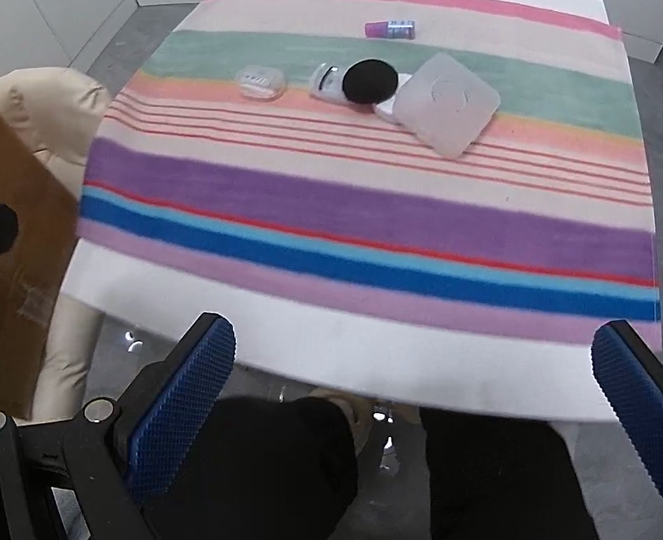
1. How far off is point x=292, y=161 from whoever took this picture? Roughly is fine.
0.40 metres
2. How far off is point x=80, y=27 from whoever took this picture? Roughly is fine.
1.10 metres
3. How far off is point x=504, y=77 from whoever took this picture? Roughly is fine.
0.40 metres
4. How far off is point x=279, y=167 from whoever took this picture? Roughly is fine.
0.40 metres
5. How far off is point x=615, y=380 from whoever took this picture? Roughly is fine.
0.09 metres
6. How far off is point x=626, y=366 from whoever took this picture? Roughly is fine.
0.08 metres
